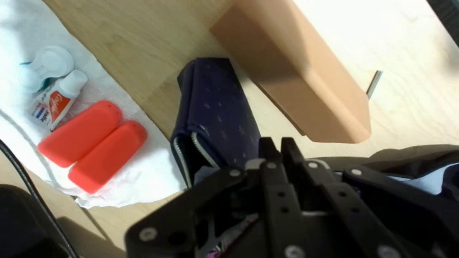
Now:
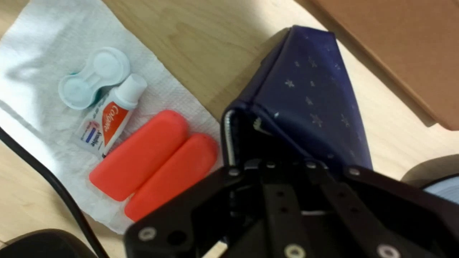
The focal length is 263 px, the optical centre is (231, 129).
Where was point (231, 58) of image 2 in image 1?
[156, 67]
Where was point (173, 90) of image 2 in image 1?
[109, 85]
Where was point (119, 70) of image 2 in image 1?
[64, 66]
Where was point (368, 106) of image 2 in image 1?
[259, 115]
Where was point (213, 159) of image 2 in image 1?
[139, 142]
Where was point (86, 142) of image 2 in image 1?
[37, 118]
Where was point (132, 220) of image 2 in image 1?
[74, 184]
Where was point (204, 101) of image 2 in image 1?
[135, 97]
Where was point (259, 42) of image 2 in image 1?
[178, 57]
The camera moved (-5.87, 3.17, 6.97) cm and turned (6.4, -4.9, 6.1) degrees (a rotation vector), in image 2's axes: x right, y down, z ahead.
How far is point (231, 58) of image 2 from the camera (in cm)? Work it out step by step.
Same point in image 1: (156, 67)
Lens distortion: small
Corrected for the turn = (156, 67) rotated by (-6.4, 4.9, -6.1) degrees = (177, 105)
Parallax in x = 177 − 231 = -54 px
Pixels from centre = 177 − 231 = -54 px
Depth = (focal length × move right − pixels from centre × move ahead) / parallax = (263 × (-5.87) − (-54) × 6.97) / (-54) = (-1543.81 − (-376.38)) / (-54) = -1167.43 / (-54) = 21.6 cm
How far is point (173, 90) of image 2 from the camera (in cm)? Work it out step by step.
Same point in image 1: (109, 85)
Lens distortion: small
Corrected for the turn = (109, 85) rotated by (-6.4, 4.9, -6.1) degrees = (134, 127)
Parallax in x = 134 − 173 = -39 px
Pixels from centre = 134 − 231 = -97 px
Depth = (focal length × move right − pixels from centre × move ahead) / parallax = (263 × (-5.87) − (-97) × 6.97) / (-39) = (-1543.81 − (-676.09)) / (-39) = -867.72 / (-39) = 22.2 cm
